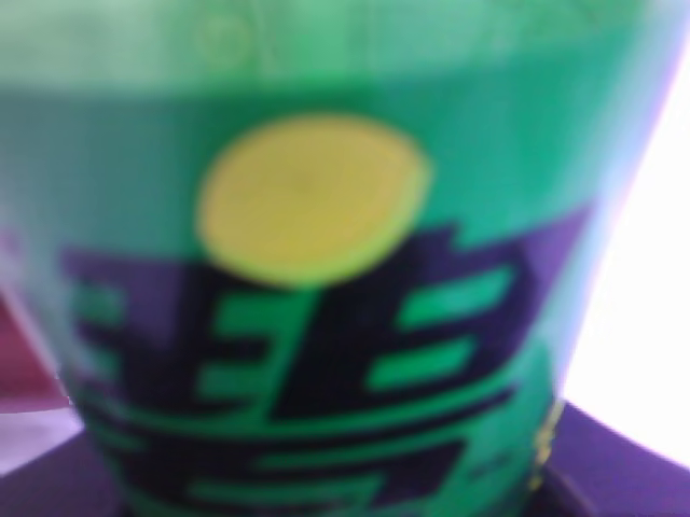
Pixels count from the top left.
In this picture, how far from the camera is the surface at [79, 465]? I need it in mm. 65 millimeters
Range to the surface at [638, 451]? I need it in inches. 3 inches
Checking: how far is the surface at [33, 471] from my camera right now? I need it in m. 0.06 meters
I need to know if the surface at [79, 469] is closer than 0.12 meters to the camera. Yes
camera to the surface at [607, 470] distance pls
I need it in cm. 6 centimeters
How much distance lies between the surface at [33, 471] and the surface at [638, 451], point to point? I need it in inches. 3 inches
